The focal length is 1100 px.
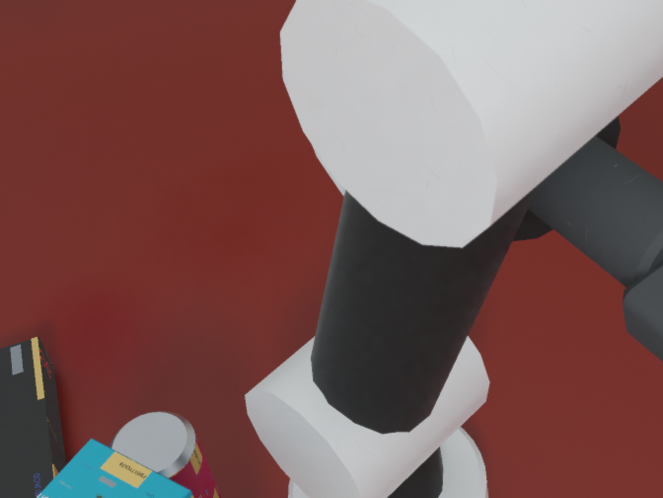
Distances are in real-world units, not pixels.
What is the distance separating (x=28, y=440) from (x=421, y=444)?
31.6cm

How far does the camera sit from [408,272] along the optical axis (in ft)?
1.50

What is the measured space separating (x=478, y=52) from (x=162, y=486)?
0.29m

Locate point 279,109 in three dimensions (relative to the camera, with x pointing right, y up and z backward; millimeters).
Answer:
(-52, 139, -1095)

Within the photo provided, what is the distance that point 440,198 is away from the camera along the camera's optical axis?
1.206ft

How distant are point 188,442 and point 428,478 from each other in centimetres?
15.0

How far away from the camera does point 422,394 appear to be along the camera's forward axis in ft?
1.87

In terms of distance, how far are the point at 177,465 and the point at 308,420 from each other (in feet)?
0.29

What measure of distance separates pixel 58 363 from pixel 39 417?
0.09 m

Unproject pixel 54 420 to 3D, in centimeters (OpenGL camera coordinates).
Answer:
(-20.7, -12.8, -82.2)

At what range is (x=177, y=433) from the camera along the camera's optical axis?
2.114 feet

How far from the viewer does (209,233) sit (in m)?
0.97

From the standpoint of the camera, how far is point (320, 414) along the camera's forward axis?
597 millimetres

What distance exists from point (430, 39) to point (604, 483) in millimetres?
481

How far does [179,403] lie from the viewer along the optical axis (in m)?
0.84

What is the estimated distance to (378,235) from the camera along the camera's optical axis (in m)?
0.45

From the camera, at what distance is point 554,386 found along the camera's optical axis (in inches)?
31.15

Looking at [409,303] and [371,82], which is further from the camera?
[409,303]

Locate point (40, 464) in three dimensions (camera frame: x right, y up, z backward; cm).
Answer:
(-20.3, -15.1, -77.0)
